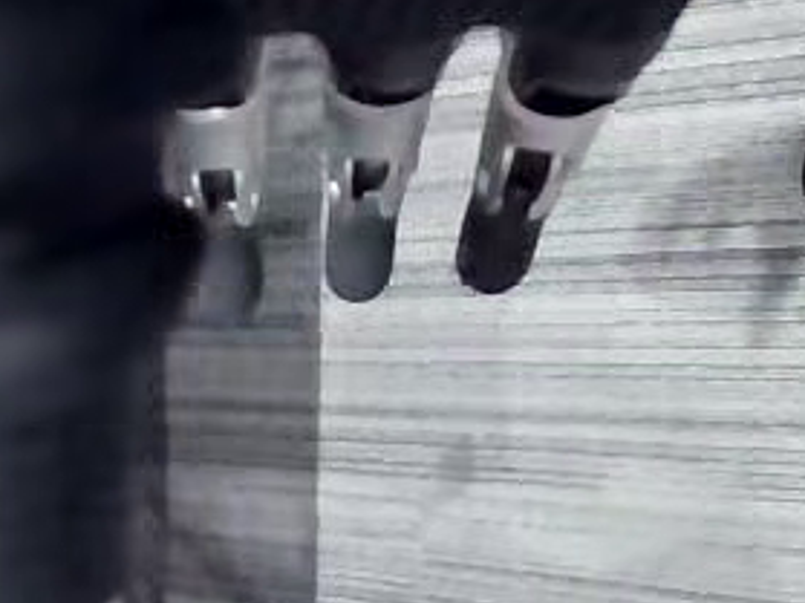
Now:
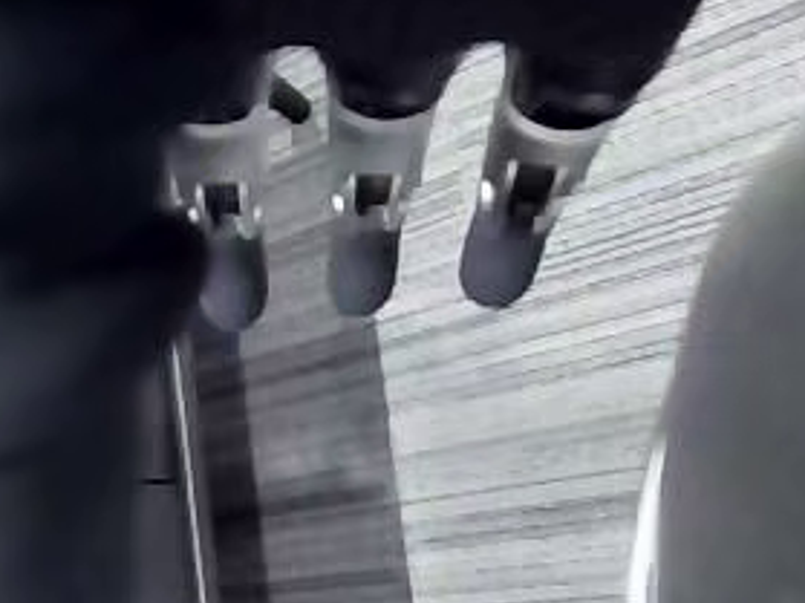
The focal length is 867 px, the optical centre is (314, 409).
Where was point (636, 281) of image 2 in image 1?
hidden
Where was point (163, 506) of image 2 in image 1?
hidden
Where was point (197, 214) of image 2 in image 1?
on the gripper
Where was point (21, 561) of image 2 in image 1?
on the gripper
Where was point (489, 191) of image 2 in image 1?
on the gripper
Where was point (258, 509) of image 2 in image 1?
hidden
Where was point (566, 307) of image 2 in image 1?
hidden
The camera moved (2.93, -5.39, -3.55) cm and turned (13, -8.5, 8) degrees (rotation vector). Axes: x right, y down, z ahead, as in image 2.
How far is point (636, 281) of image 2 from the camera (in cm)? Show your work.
In image 1: hidden, so can't triangulate
Estimated depth ≈ 60.9 cm
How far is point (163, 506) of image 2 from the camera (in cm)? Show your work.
In image 1: hidden, so can't triangulate
Estimated depth ≈ 50.6 cm
